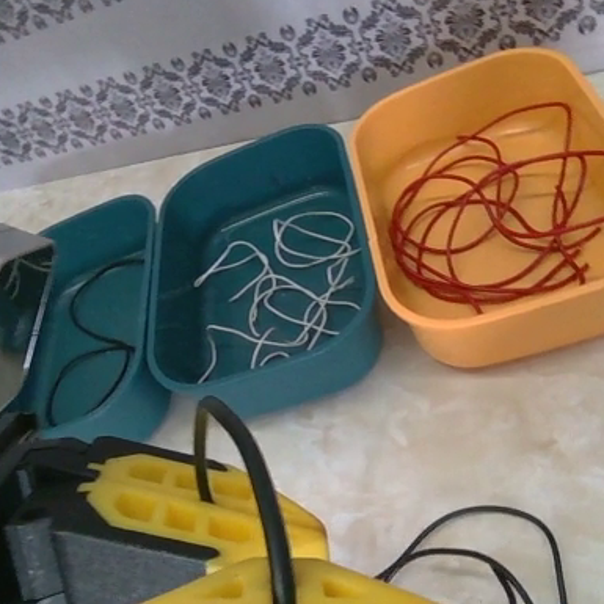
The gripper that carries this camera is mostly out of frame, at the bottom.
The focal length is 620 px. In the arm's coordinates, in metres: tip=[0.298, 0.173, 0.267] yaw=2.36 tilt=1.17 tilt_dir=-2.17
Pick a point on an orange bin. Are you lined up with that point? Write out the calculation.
Orange bin: at (529, 334)
Going straight down, the gripper lands: below the image
Gap right in the image ≈ 0.064 m
Gap up in the image ≈ 0.201 m
Image right, in the arm's axes = (cos(yaw), sin(yaw)) = (cos(2.36), sin(2.36)) = (-0.710, 0.704)
Image up, in the arm's axes = (-sin(yaw), cos(yaw)) = (-0.704, -0.710)
Move = gap right · image right + gap up · image up = 0.064 · (-0.710, 0.704) + 0.201 · (-0.704, -0.710) = (-0.187, -0.098) m
Target = tip + move = (0.298, 0.173) + (-0.187, -0.098) = (0.111, 0.075) m
Length of the move = √((-0.187)² + (-0.098)²) = 0.211 m
Lined up (within 0.02 m)? 0.211 ≥ 0.02, so no
